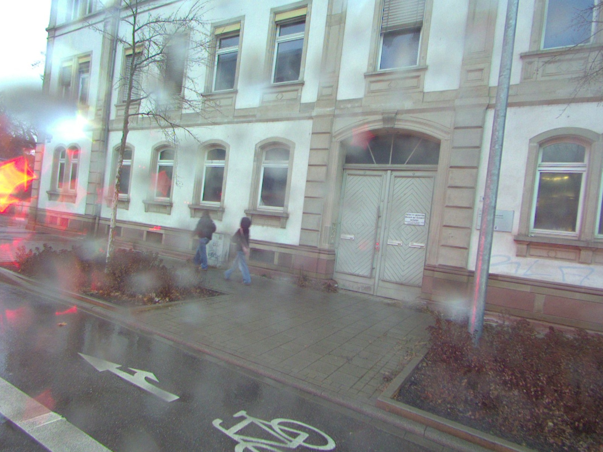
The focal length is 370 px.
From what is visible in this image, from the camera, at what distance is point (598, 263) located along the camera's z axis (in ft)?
23.6

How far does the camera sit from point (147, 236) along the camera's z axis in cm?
1345

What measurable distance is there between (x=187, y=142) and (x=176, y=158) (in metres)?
0.68

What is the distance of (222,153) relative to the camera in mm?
12325

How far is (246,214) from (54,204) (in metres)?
10.9

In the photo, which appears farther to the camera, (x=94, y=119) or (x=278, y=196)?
(x=94, y=119)

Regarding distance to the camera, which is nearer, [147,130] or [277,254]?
[277,254]

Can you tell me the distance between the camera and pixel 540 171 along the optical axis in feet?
26.0

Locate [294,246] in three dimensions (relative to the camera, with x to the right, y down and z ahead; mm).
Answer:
(-206, 557, 10342)

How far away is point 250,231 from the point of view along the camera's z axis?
9105mm

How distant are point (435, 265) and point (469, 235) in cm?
97

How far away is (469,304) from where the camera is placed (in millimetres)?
8098

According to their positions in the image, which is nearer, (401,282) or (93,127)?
(401,282)

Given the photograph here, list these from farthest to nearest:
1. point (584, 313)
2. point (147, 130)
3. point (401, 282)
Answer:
point (147, 130), point (401, 282), point (584, 313)

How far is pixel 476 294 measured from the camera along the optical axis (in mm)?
8096

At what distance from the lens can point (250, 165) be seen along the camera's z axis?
11.3m

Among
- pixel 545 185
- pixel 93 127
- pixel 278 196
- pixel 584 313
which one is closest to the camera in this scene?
pixel 584 313

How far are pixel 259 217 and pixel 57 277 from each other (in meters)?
5.48

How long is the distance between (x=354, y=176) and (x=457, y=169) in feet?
8.72

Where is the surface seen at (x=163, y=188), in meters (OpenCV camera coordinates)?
(-5.20, -1.35, 13.78)

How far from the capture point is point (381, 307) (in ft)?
26.6

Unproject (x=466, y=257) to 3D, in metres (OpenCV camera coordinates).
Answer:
(3.55, 0.67, 8.19)

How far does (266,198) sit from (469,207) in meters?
5.49
